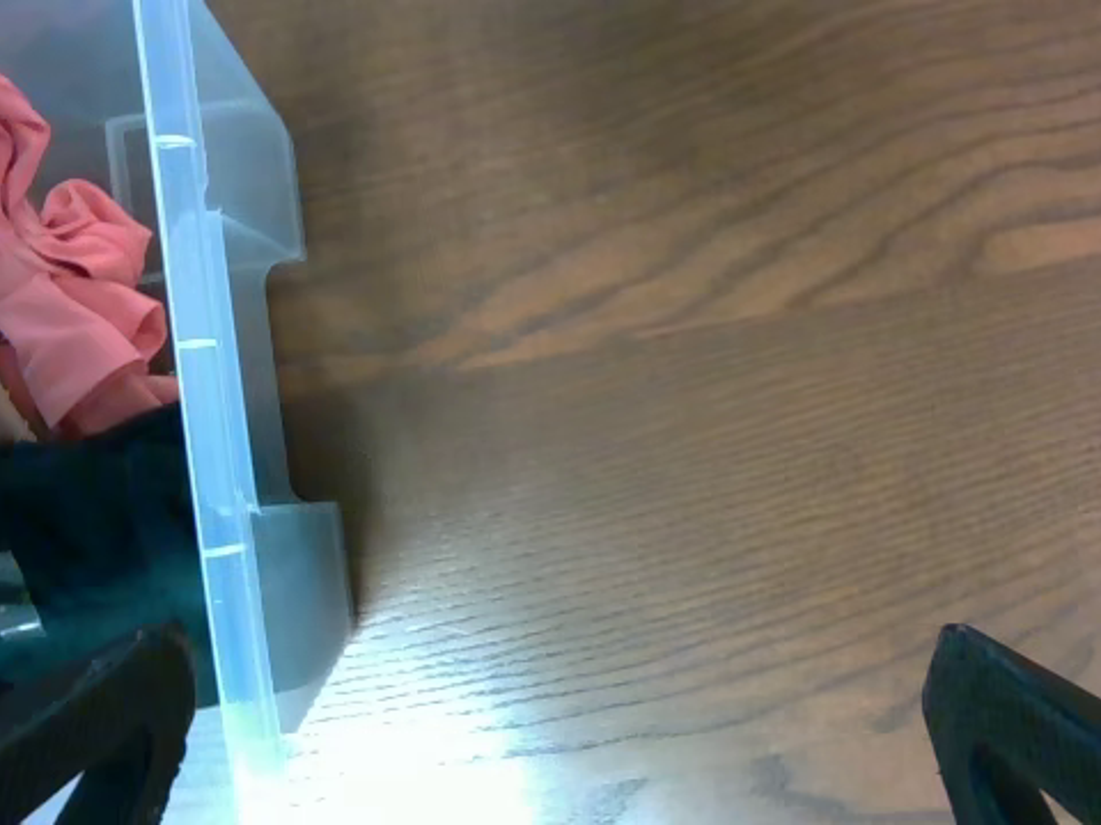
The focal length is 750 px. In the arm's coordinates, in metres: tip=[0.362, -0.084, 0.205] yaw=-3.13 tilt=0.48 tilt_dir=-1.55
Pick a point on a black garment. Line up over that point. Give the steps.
Black garment: pixel (88, 519)
Going straight down, the gripper lands at: (564, 521)
Gap right in the picture ≈ -0.150 m
Gap up in the picture ≈ 0.008 m
Picture right, in the arm's axes = (cos(yaw), sin(yaw)) = (cos(-3.13), sin(-3.13)) = (-1.000, -0.012)
Picture up, in the arm's axes = (-sin(yaw), cos(yaw)) = (0.012, -1.000)
Move = gap right * picture right + gap up * picture up = -0.150 * (-1.000, -0.012) + 0.008 * (0.012, -1.000) = (0.150, -0.006) m
Target = tip + move = (0.362, -0.084) + (0.150, -0.006) = (0.512, -0.090) m
Distance to move = sqrt(0.150^2 + (-0.006)^2) = 0.150 m
Already lined up (within 0.02 m)? 0.150 >= 0.02, so no
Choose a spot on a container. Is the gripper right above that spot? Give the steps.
Container: pixel (200, 161)
Going straight down, the gripper lands at: (564, 521)
Gap right in the picture ≈ -0.093 m
Gap up in the picture ≈ 0.104 m
Picture right, in the arm's axes = (cos(yaw), sin(yaw)) = (cos(-3.13), sin(-3.13)) = (-1.000, -0.012)
Picture up, in the arm's axes = (-sin(yaw), cos(yaw)) = (0.012, -1.000)
Move = gap right * picture right + gap up * picture up = -0.093 * (-1.000, -0.012) + 0.104 * (0.012, -1.000) = (0.094, -0.103) m
Target = tip + move = (0.362, -0.084) + (0.094, -0.103) = (0.456, -0.187) m
Distance to move = sqrt(0.094^2 + (-0.103)^2) = 0.139 m
Lined up (within 0.02 m)? 0.139 >= 0.02, so no
